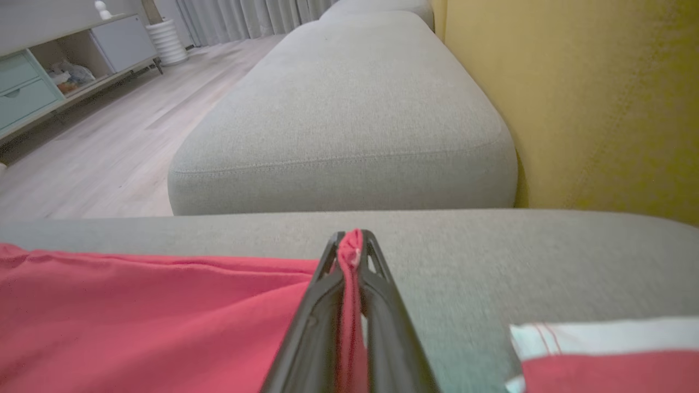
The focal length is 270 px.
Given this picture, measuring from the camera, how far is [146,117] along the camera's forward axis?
1602mm

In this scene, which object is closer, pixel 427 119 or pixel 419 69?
pixel 427 119

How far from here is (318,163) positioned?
370 millimetres

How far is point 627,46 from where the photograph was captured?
0.713ft

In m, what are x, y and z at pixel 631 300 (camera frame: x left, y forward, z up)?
(-0.165, 0.149, -0.048)

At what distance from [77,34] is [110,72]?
0.945 feet

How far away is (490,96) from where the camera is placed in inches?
20.57

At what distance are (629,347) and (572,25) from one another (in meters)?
0.33

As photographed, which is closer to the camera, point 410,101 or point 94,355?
point 94,355

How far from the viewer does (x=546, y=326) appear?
0.12 m

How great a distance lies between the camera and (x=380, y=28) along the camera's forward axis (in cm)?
75.8

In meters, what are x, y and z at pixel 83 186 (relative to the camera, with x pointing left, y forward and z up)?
(1.127, 1.095, 0.133)

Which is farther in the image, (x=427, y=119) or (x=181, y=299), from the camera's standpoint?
(x=427, y=119)

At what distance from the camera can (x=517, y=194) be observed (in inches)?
15.80

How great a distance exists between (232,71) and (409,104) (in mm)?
2179

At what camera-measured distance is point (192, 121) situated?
1436mm

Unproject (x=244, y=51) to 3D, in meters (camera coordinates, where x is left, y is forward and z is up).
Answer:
(1.027, 2.588, 1.632)

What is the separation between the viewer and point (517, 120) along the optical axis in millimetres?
402

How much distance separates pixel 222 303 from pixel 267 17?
3.60 meters

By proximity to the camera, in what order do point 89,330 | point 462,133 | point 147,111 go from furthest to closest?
1. point 147,111
2. point 462,133
3. point 89,330

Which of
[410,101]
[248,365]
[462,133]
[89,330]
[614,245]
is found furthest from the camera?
[410,101]

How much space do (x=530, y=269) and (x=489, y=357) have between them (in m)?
0.07

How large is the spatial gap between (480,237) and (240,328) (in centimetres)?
17.6
